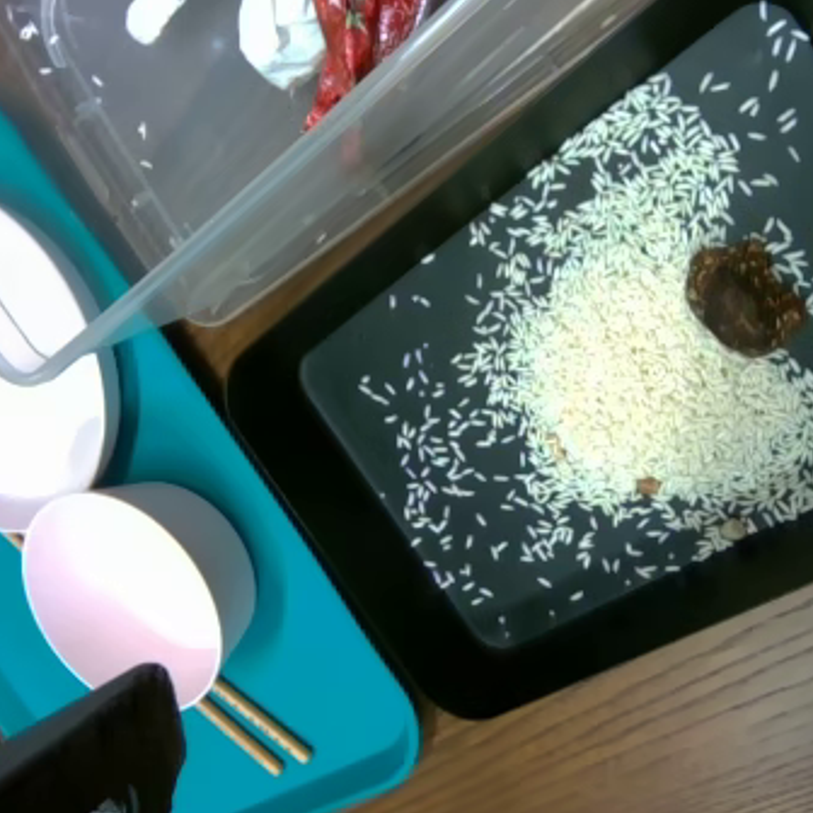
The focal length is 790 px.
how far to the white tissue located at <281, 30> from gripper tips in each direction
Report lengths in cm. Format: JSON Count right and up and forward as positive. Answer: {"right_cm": -8.5, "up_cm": 8.3, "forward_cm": 24.2}
